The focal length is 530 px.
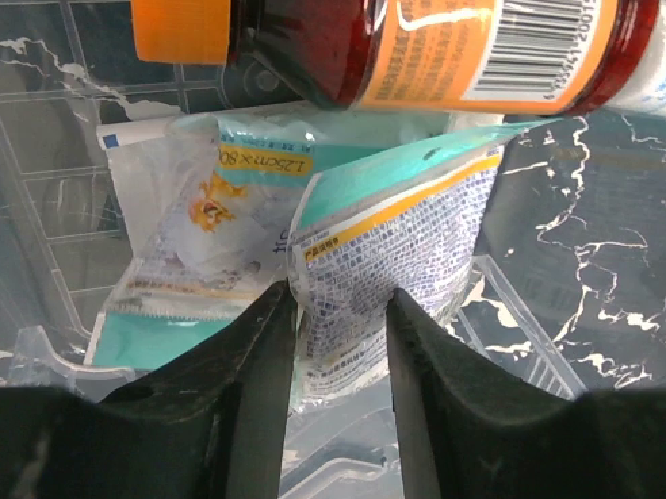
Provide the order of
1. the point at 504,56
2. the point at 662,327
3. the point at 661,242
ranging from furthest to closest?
the point at 662,327, the point at 661,242, the point at 504,56

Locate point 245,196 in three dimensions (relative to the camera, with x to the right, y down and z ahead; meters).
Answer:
(-0.024, -0.014, 0.145)

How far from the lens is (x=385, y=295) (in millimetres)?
140

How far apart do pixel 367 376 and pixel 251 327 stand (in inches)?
2.35

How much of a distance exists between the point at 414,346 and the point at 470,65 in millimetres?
53

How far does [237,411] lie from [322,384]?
7.5 centimetres

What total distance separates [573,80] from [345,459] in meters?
0.243

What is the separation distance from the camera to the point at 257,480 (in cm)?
9.3

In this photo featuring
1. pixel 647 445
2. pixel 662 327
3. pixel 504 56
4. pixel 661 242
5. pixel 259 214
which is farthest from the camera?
pixel 662 327

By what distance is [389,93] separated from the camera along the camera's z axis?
0.329 ft

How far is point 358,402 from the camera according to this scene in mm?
258

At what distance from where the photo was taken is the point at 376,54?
9.1 centimetres

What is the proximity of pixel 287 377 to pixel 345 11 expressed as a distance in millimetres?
84

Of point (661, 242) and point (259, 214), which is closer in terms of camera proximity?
point (259, 214)

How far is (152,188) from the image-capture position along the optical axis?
149 millimetres

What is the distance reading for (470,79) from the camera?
99 mm

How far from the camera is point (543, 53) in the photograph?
0.322 ft

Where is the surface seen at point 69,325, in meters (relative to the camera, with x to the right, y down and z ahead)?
(-0.087, 0.025, 0.177)

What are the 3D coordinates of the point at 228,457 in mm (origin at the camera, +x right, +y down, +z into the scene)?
(-14, 27, 70)

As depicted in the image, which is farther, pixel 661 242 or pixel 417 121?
pixel 661 242

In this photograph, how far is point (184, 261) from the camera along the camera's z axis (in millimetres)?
152

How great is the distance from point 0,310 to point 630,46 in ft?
0.603
